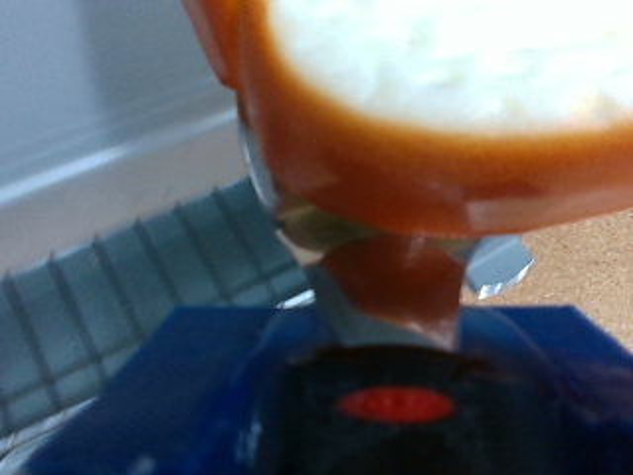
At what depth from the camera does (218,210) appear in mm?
266

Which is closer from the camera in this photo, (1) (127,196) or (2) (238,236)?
(1) (127,196)

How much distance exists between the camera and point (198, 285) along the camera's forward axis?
249 mm

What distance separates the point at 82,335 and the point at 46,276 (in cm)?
3.0

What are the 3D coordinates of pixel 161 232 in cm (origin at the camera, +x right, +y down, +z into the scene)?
(-7.0, -0.2, 25.7)

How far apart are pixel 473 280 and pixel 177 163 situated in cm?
17.2

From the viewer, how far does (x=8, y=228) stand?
5.43 inches

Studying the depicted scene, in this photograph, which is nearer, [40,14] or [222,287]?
[40,14]

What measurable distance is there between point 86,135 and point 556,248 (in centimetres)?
35.9

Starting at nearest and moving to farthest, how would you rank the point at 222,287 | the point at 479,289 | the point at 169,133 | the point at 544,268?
the point at 169,133, the point at 222,287, the point at 479,289, the point at 544,268

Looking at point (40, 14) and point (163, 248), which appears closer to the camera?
point (40, 14)

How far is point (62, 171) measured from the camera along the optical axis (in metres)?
0.136

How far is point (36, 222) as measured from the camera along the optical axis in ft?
0.460

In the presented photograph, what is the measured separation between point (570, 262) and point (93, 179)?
0.361m

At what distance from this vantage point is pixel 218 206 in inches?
10.49

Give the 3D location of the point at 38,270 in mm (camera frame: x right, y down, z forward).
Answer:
(-115, 13, 242)

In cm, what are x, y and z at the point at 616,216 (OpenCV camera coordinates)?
(21.0, -1.4, 44.1)

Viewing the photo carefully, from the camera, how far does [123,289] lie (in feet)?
0.798

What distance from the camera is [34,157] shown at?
0.446ft

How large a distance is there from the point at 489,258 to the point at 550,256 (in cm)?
16.2

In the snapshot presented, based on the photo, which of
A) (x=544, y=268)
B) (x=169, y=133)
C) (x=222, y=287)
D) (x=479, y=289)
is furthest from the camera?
(x=544, y=268)

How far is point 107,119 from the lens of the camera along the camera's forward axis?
5.57 inches
